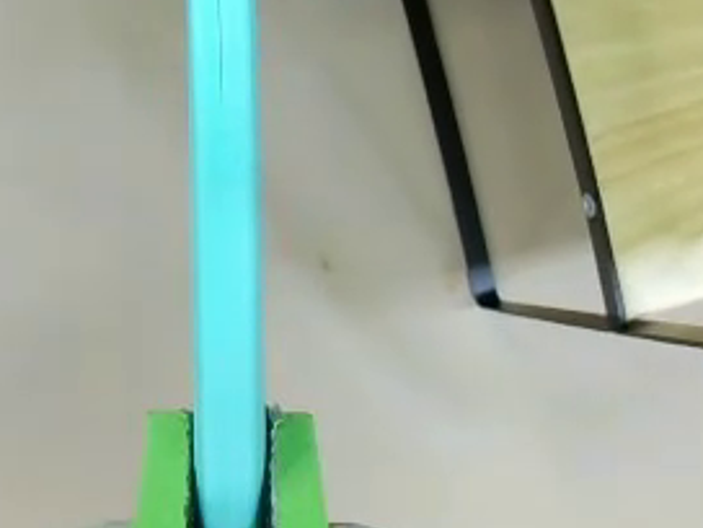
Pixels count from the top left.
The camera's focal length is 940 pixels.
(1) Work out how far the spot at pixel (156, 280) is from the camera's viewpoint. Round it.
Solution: Around 16 in
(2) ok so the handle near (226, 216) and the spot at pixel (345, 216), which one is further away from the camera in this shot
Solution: The spot at pixel (345, 216)
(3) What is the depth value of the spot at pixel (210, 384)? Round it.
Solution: Around 5 in
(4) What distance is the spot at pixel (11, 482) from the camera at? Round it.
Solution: Around 16 in
